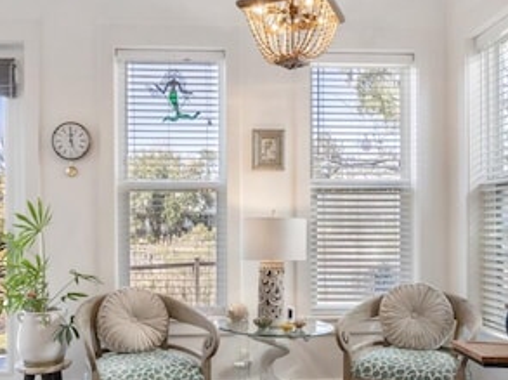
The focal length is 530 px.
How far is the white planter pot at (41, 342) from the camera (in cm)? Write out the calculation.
Edges: (41, 312), (41, 366)
Real size ~ 30.1 cm
Size in pixels = 366 - 312 = 54 px
Distance = focal length * real size / size in pixels = 530 * 30.1 / 54 = 295.4 cm
